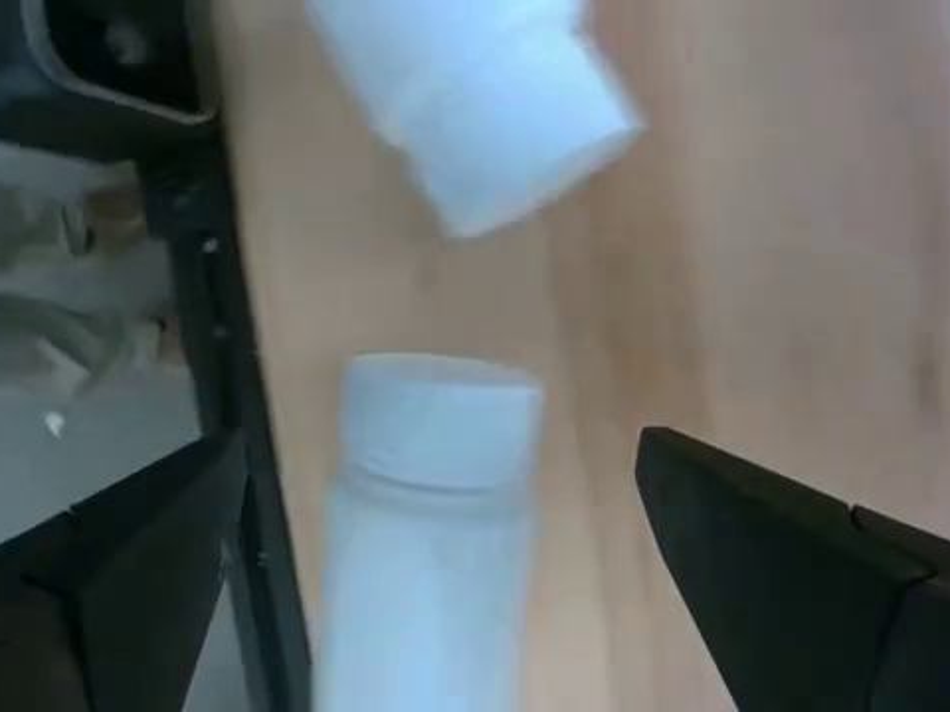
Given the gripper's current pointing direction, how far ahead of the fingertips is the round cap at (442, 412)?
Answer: 11 mm
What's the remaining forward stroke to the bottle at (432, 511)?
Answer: 8 mm
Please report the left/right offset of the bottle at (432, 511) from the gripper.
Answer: left 4 mm
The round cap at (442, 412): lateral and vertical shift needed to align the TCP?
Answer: left 2 mm; up 4 mm
